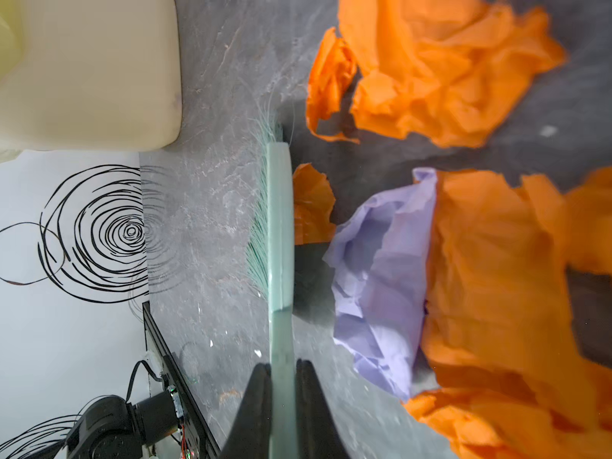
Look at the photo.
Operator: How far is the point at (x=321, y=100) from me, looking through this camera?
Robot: 12.7 cm
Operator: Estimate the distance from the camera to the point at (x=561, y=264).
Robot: 7.9 cm
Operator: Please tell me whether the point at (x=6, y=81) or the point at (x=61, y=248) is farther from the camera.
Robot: the point at (x=61, y=248)
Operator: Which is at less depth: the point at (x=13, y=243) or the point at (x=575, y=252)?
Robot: the point at (x=575, y=252)
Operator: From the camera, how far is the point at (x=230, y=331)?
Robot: 27.1 cm
